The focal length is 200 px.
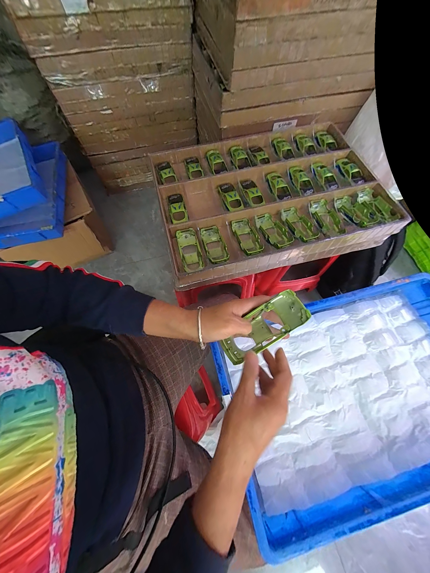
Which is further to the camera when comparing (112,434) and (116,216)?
(116,216)

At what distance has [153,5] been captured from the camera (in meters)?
0.739

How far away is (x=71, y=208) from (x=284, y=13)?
0.995 metres

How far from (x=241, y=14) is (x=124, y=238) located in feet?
3.311

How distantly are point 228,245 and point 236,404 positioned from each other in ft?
1.274

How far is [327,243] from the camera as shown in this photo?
516mm

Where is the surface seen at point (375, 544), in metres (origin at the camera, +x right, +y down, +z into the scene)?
(0.588, 0.949, 0.717)

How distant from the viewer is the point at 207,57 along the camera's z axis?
753 millimetres

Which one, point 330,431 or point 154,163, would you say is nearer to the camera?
point 330,431

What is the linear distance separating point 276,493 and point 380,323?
42.6 centimetres

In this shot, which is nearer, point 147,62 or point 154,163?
point 154,163

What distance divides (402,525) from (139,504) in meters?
1.091

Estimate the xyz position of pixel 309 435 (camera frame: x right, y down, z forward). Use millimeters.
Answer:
(190, 298, 390)

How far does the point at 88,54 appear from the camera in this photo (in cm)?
78.3

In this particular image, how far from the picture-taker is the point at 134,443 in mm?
308

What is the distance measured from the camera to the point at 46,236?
794 mm

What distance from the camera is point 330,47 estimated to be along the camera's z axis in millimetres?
613

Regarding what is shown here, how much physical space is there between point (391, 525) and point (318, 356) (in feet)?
3.030

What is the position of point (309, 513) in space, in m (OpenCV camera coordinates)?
(0.164, 0.392, 0.338)

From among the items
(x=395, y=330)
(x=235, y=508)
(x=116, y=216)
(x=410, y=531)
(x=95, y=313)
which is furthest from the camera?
(x=116, y=216)

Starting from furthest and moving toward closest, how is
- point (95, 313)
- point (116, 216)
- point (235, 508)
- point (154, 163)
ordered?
point (116, 216)
point (154, 163)
point (95, 313)
point (235, 508)

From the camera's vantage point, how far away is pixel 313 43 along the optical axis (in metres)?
0.602

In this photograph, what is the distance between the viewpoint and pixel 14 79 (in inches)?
36.80
